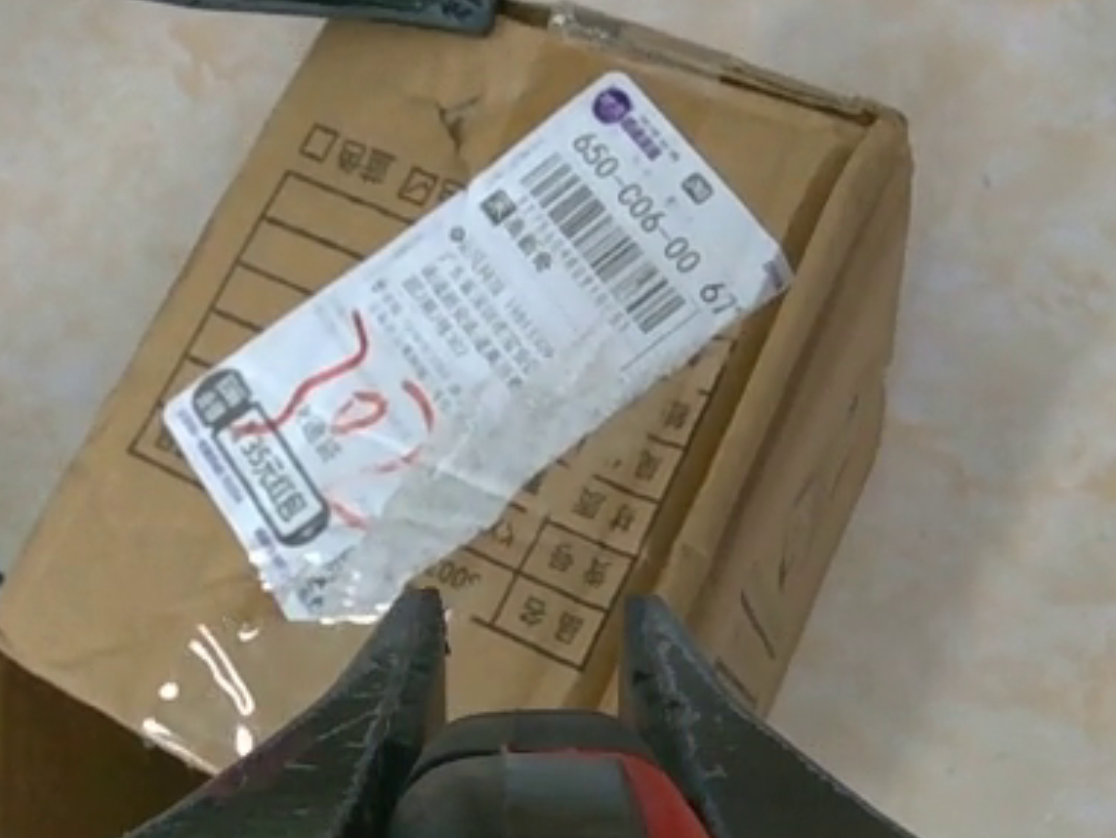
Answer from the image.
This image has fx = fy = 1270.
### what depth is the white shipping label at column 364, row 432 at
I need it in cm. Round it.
27 cm

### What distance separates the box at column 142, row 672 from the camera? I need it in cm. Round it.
27 cm

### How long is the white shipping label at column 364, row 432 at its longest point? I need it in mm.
128 mm

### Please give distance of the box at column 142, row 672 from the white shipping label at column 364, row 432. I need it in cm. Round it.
7 cm

